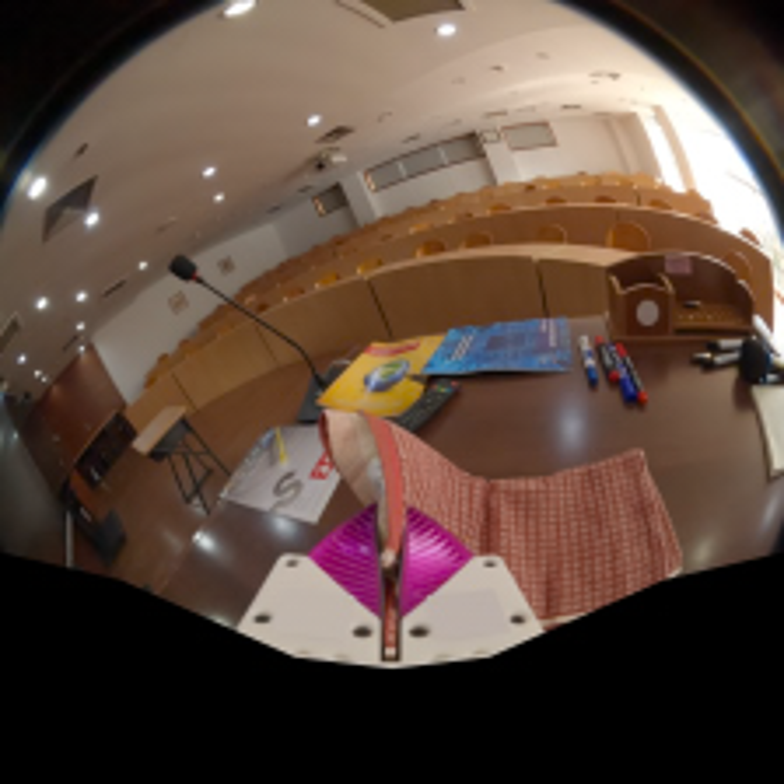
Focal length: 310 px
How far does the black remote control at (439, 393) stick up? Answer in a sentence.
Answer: It stands 2.1 centimeters high.
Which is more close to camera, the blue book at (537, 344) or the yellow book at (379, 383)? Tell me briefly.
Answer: The blue book, I think.
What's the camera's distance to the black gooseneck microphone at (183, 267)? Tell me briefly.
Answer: Somewhere near 36.4 centimeters.
